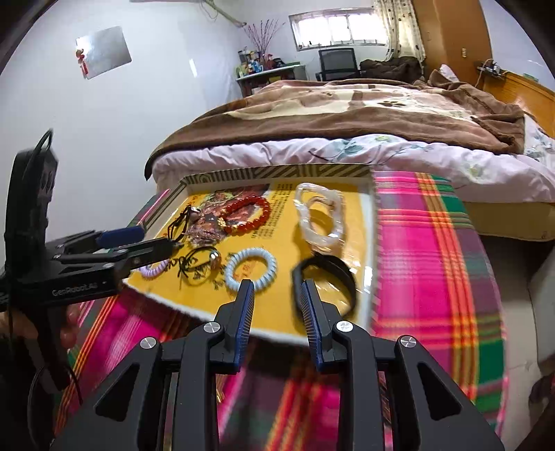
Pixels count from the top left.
Question: Is the black wristband at (x=324, y=277) more in the foreground than the brown blanket at (x=347, y=107)?
Answer: yes

Question: Depth of the yellow-lined tray at (x=277, y=318) from the viewer?
Answer: 17.4 centimeters

Question: Need to know the nearer one: the spot at pixel (x=309, y=406) or the spot at pixel (x=380, y=341).
Answer: the spot at pixel (x=380, y=341)

Question: Range to the spot at pixel (x=230, y=203)?
Answer: 31.7 centimeters

